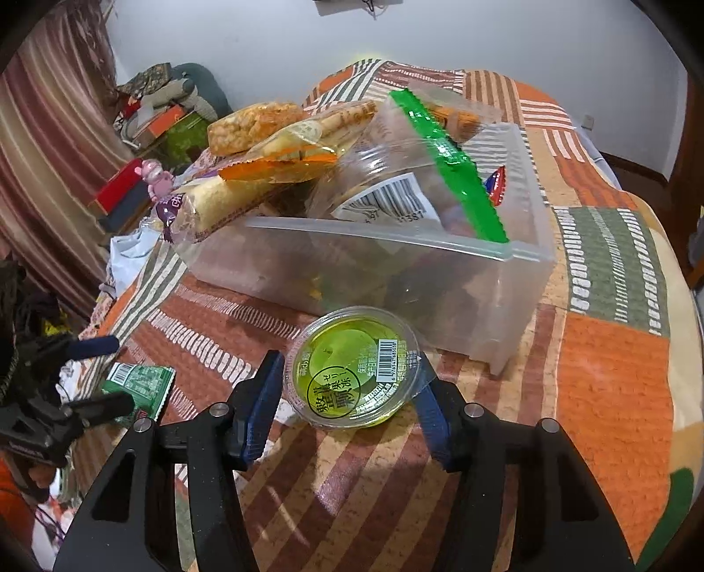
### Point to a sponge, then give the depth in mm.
Sponge not found.

